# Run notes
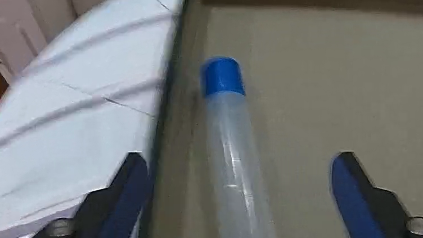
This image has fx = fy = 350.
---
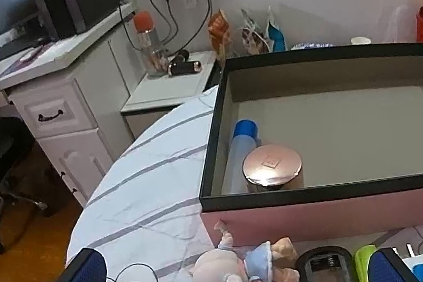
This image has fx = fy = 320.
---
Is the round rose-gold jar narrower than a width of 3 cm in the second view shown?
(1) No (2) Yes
(1)
